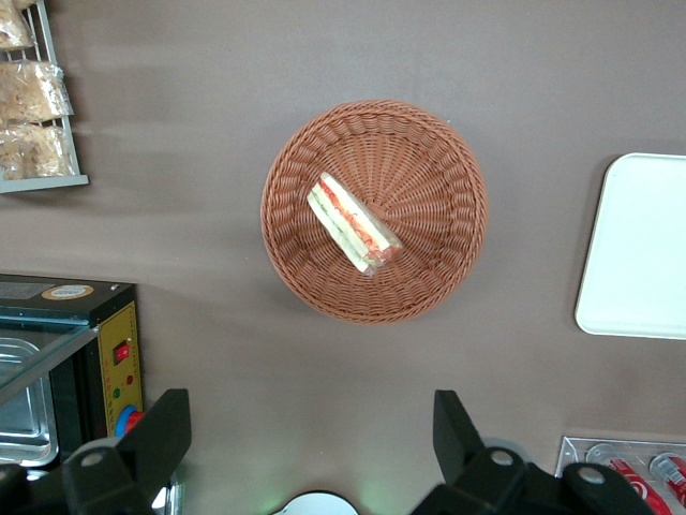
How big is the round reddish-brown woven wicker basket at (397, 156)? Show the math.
True size ≈ 29.1 cm
Opposite edges: (262, 212), (487, 212)
Size in the image = 487 − 262 = 225 px
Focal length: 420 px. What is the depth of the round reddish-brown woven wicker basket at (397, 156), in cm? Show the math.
Distance from the camera = focal length × true size / size in the image = 420 × 29.1 / 225 = 54.3 cm
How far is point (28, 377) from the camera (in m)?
0.411
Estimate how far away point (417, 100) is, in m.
0.553
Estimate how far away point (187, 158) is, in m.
0.580
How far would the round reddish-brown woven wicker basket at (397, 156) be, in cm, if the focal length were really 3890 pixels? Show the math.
Distance from the camera = focal length × true size / size in the image = 3890 × 29.1 / 225 = 503.1 cm
